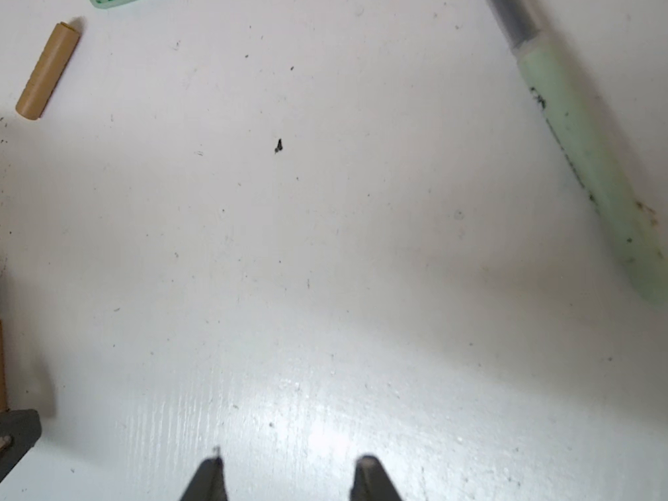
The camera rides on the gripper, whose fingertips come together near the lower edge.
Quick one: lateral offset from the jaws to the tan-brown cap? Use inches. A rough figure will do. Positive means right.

-5

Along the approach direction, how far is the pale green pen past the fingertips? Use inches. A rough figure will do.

3

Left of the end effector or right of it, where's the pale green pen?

right

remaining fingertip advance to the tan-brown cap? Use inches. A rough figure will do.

8

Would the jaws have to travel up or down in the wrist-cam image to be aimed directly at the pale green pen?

up

